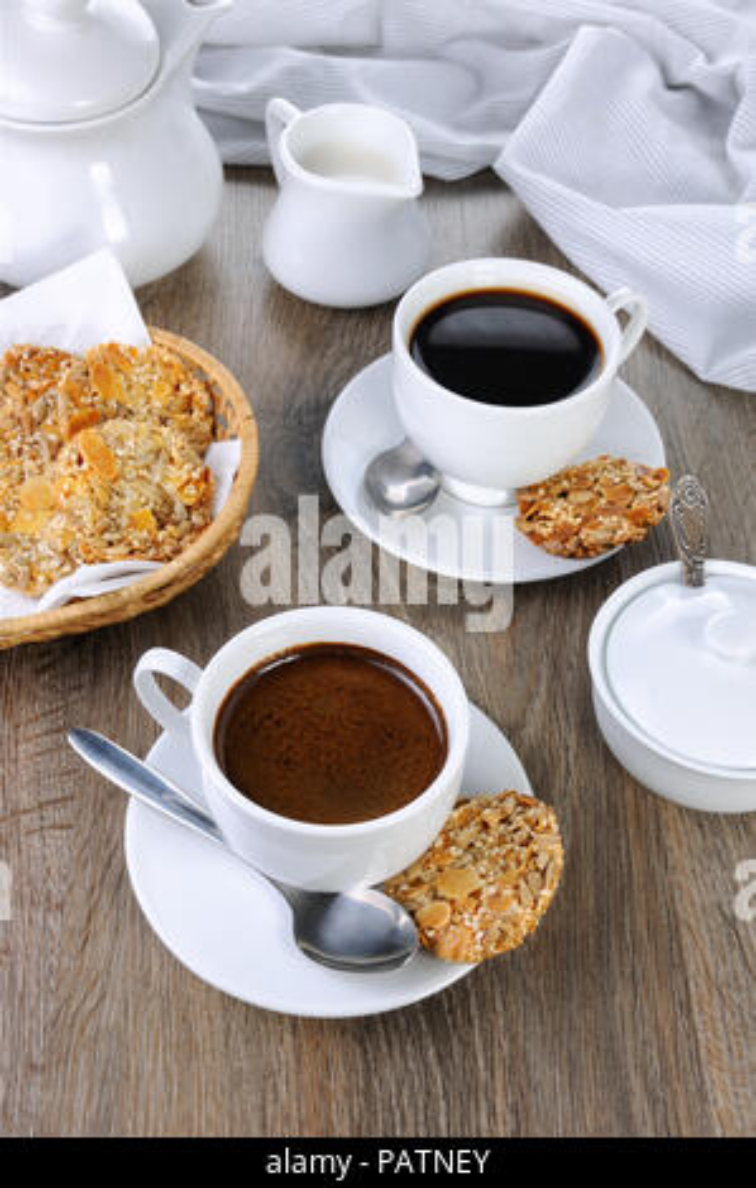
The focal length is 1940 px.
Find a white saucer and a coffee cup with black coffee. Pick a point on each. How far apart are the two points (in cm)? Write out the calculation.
White saucer: at (259, 921), depth: about 67.0 cm
Coffee cup with black coffee: at (322, 741), depth: about 66.7 cm
Offset in the image plane: about 6.6 cm
Depth offset = 67.0 - 66.7 = 0.3 cm
Straight-line distance = sqrt(offset in the image plane^2 + depth offset^2) = sqrt(6.6^2 + 0.3^2) = 6.6 cm
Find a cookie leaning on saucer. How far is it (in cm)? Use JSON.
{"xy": [484, 878], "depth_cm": 66.7}
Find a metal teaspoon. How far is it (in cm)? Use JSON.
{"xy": [400, 481], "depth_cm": 82.4}
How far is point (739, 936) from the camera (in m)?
0.706
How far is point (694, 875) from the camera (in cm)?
72.0
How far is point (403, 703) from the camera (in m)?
0.672
